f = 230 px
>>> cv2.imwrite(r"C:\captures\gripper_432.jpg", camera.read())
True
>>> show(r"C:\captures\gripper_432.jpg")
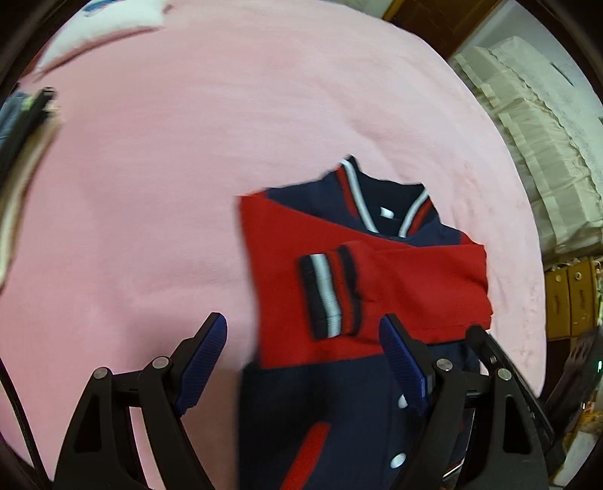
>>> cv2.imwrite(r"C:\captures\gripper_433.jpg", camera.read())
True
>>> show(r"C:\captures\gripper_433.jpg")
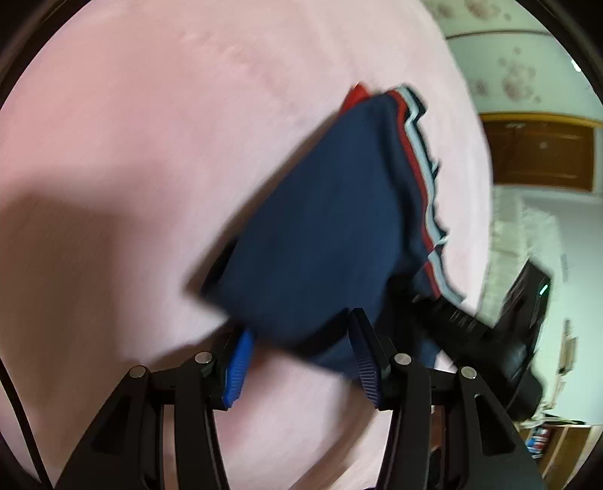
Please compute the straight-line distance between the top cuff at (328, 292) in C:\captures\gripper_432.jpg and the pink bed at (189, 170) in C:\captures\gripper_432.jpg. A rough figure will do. I get 14 centimeters.
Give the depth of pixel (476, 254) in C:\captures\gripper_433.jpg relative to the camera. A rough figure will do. That's 41 centimeters.
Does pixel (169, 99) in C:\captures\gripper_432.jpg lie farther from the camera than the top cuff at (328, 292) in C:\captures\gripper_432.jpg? Yes
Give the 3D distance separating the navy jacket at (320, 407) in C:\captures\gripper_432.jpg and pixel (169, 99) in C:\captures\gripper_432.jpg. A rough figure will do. 32 centimeters or so.
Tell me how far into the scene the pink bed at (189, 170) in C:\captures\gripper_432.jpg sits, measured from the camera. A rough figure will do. I'd say 16 centimeters.
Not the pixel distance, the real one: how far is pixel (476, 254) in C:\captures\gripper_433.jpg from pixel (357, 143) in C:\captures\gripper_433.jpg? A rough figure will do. It's about 46 centimeters.
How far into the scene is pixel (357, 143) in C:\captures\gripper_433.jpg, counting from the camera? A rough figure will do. 13 centimeters or so.
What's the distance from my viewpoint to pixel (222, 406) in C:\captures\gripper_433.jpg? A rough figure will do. Estimated at 6 centimeters.
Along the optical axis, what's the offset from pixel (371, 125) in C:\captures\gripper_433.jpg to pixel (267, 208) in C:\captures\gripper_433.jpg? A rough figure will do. -3 centimeters.
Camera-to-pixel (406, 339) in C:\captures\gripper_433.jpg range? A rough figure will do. It's 17 centimeters away.
